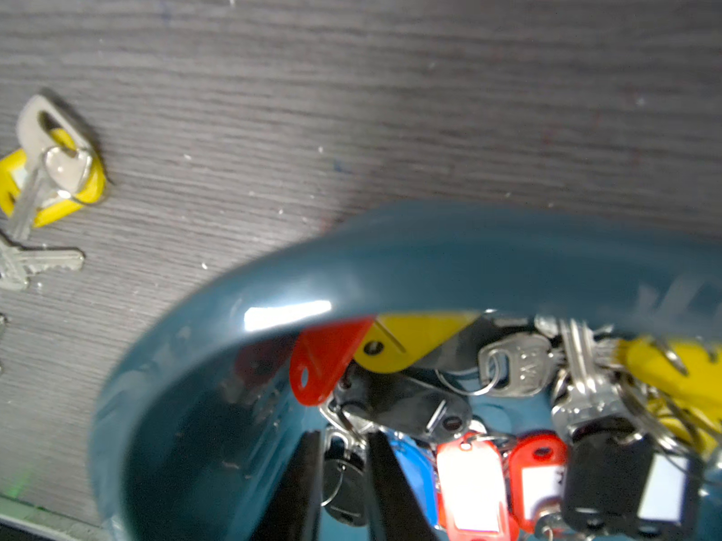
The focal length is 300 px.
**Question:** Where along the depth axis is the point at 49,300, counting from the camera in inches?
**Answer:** 5.0 inches or so.

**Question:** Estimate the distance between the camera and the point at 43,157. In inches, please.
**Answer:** Close to 3.7 inches.

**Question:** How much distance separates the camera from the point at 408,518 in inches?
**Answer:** Depth: 2.5 inches.

